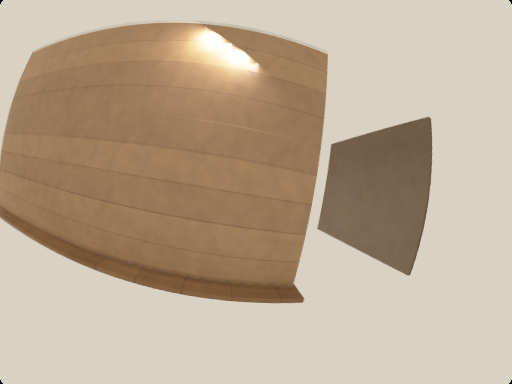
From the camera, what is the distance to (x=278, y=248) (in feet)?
5.894

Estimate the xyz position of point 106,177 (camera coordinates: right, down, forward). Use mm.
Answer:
(-1460, -142, 1470)

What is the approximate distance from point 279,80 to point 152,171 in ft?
4.945

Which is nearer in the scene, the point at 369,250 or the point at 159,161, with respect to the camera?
the point at 159,161

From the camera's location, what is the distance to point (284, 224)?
179.0cm

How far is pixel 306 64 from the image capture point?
1728mm

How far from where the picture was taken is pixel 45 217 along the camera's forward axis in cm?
130.8

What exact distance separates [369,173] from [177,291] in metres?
4.157

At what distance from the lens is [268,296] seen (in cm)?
160.6

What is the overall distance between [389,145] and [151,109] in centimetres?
405.9

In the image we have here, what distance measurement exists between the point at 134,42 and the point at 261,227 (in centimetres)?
250.6

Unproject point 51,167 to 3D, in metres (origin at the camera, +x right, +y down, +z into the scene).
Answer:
(-2.397, -0.287, 1.304)

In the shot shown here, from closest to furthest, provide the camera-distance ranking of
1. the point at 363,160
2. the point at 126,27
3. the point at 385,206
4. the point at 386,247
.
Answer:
the point at 126,27
the point at 386,247
the point at 385,206
the point at 363,160

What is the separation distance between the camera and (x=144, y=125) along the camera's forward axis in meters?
1.509

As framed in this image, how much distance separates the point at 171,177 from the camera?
1590mm

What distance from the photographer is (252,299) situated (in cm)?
153.8

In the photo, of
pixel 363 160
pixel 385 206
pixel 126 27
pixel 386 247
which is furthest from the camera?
pixel 363 160

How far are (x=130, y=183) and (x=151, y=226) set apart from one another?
0.451 meters

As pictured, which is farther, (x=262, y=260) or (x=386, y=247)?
(x=386, y=247)

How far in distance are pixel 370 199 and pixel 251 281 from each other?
3176 mm

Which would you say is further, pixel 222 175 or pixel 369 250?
pixel 369 250

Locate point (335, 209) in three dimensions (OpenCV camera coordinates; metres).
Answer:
(2.165, 0.477, 4.896)

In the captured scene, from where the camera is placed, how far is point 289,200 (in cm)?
178.3
